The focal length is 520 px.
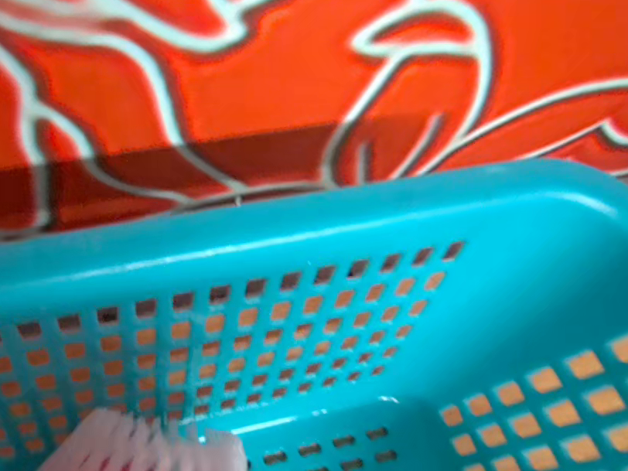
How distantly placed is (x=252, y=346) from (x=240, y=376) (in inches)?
0.70

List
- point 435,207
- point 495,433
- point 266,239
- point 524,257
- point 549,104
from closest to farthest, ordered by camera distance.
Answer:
point 266,239
point 435,207
point 524,257
point 495,433
point 549,104

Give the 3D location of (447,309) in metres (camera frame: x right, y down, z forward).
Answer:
(0.043, 0.025, 0.201)

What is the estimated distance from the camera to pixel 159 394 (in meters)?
0.171

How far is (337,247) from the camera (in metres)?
0.151

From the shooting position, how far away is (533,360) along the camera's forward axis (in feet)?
0.657

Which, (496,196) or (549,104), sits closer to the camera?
(496,196)

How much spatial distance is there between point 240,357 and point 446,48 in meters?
0.133

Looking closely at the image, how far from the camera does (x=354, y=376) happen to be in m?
0.222

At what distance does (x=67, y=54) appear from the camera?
14.8cm

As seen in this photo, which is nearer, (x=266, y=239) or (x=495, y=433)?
(x=266, y=239)

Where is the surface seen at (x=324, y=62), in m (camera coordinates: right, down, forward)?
(0.001, -0.057, 0.200)

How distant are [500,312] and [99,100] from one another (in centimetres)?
15.2

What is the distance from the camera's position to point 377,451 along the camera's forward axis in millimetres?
227

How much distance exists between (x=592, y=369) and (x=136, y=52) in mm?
170

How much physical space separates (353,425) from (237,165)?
0.374 ft

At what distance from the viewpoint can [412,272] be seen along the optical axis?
0.177 metres

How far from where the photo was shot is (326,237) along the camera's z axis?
14.6 centimetres

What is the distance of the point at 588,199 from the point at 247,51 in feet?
0.352

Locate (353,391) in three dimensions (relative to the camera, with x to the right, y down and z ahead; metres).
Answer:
(0.014, 0.061, 0.227)

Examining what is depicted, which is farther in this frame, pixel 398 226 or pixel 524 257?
pixel 524 257

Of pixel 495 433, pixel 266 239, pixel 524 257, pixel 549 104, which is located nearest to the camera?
pixel 266 239

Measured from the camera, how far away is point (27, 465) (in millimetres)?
167
